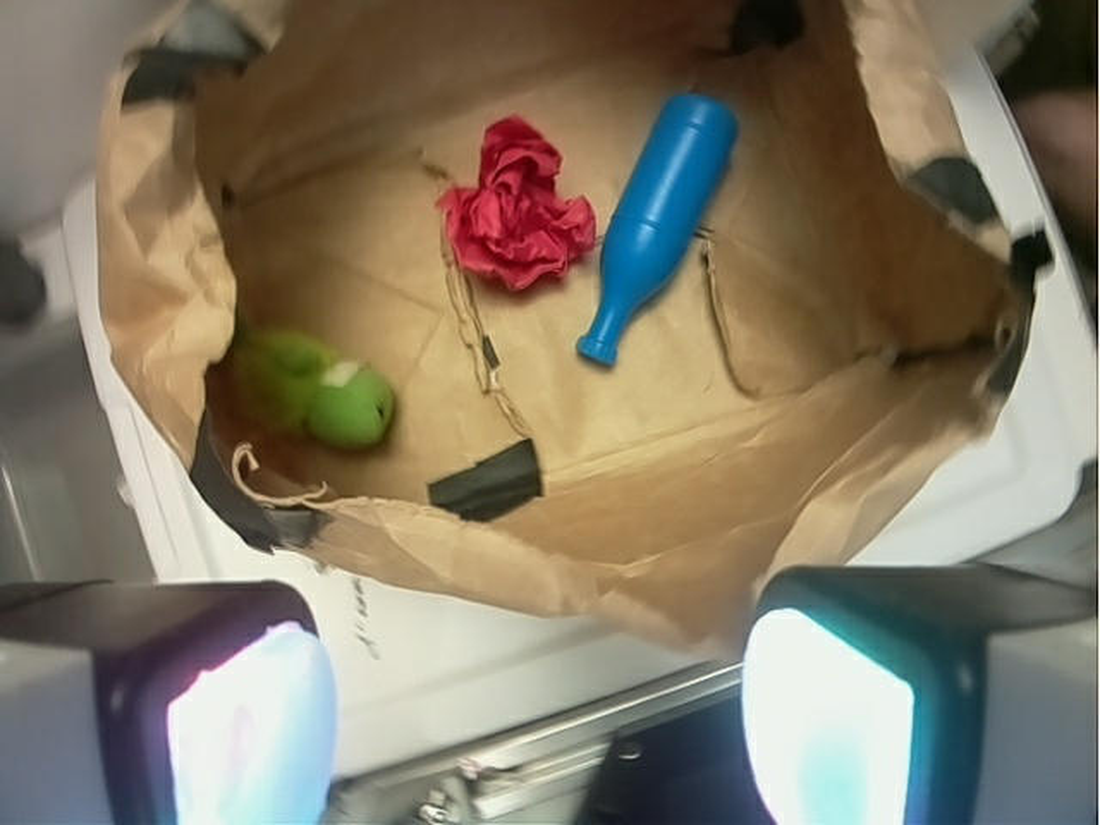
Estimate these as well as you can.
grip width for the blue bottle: 3.1cm
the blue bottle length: 10.9cm
